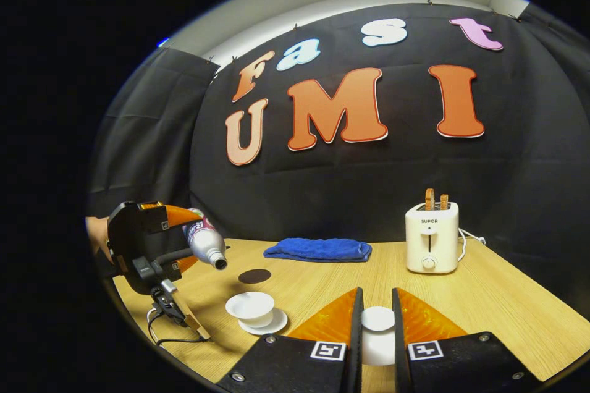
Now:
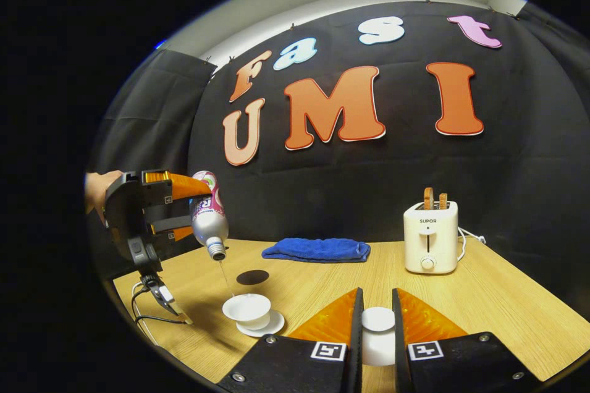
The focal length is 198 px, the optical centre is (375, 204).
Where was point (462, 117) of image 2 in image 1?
[463, 119]
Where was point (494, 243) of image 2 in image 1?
[494, 243]
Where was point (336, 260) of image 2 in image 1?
[338, 260]
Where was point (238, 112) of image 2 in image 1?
[241, 112]
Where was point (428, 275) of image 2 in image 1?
[429, 274]
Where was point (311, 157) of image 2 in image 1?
[313, 158]
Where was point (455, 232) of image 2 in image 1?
[456, 232]
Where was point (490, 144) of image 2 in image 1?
[490, 146]
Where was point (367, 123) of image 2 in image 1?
[369, 124]
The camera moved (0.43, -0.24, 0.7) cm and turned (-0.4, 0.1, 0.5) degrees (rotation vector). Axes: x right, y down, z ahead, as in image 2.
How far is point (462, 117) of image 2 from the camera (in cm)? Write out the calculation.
Same point in image 1: (463, 119)
Lens distortion: too large to triangulate
Estimated depth ≈ 51.2 cm
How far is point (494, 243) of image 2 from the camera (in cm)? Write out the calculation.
Same point in image 1: (494, 243)
Lens distortion: too large to triangulate
Estimated depth ≈ 59.5 cm
